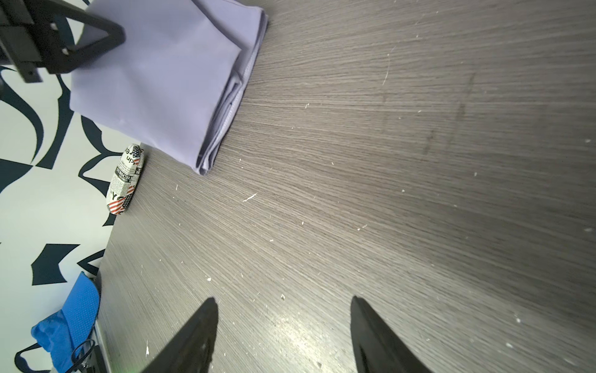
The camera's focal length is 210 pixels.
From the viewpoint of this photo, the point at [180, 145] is 0.311 m away.
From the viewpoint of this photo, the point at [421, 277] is 0.148 m away.
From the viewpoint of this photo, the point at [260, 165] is 0.263 m away.
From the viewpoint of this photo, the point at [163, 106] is 0.298 m away.
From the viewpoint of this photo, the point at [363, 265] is 0.171 m away.
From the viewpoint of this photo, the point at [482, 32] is 0.156 m away.
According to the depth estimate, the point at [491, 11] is 0.155 m from the camera.
